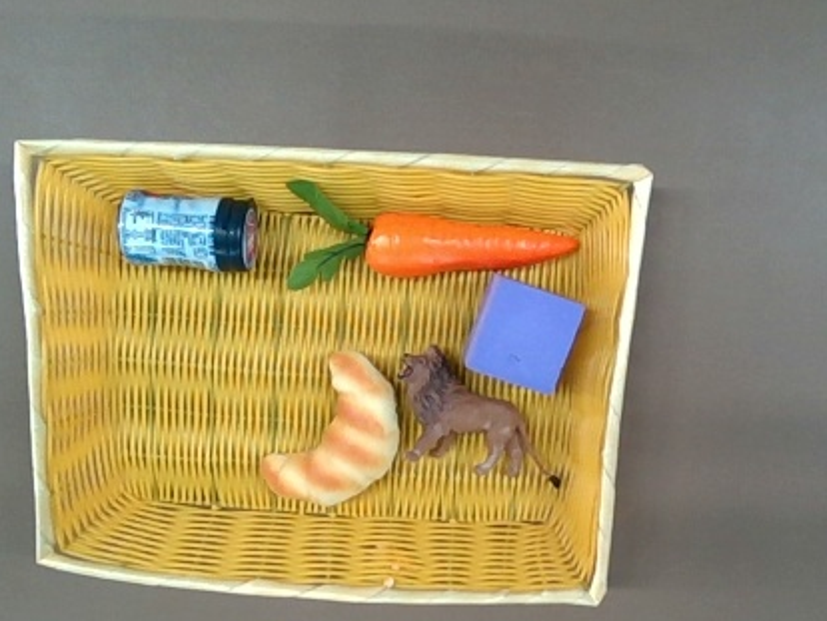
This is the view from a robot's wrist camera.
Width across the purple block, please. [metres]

About 0.061 m

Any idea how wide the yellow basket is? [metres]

About 0.382 m

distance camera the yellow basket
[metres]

About 0.556 m

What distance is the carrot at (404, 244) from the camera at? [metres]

About 0.508 m

